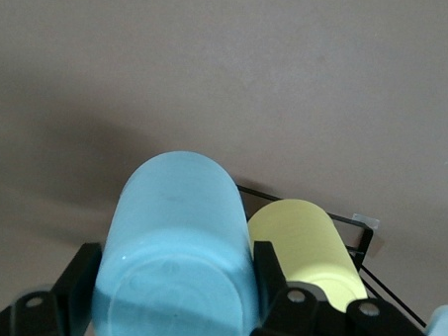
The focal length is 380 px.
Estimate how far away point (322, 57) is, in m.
0.371
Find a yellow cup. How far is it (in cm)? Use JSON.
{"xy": [312, 253], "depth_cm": 23.4}
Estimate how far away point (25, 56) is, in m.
0.340
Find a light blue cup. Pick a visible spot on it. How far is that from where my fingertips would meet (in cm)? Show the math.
Where the fingertips would meet: at (177, 258), depth ~ 16.4 cm
Light blue cup: at (175, 283), depth ~ 12.3 cm
Forward = object depth - fingertip depth = 12.3 - 16.4 = -4.1 cm
Right of the fingertips ~ 0.2 cm
Down from the fingertips ~ -0.8 cm
Straight-line distance = sqrt(forward**2 + right**2 + down**2) = sqrt((-4.1)**2 + 0.2**2 + (-0.8)**2) = 4.2 cm
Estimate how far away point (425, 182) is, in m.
0.400
